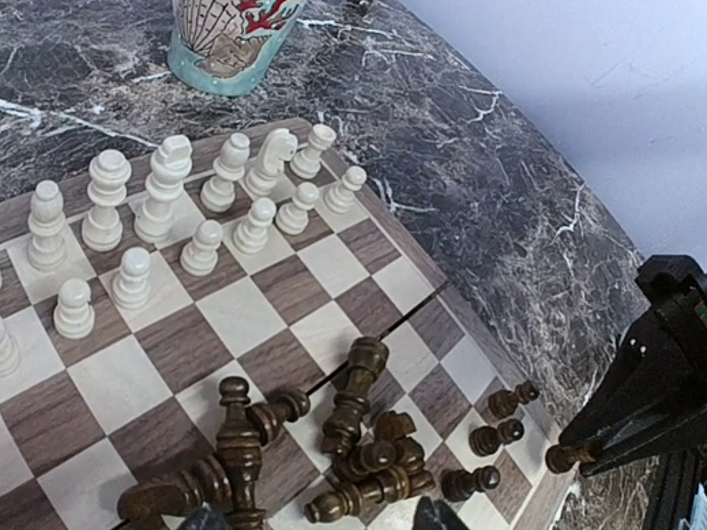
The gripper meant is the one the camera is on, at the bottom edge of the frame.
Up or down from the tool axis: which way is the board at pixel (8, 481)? down
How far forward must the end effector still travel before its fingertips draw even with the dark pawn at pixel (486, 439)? about 9.7 cm
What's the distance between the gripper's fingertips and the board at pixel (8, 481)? about 10.9 cm
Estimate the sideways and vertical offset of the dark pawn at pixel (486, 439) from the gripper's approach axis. right by 8.4 cm, down by 6.9 cm
